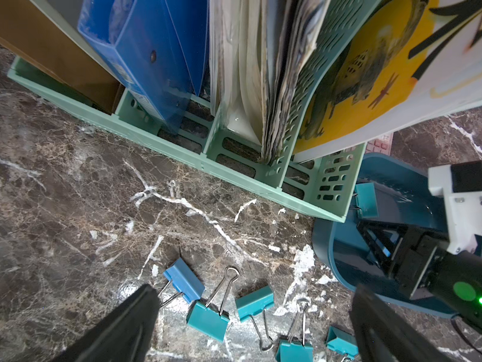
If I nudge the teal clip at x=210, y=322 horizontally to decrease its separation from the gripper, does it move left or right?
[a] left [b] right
[b] right
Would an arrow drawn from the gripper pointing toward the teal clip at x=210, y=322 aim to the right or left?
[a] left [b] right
[a] left
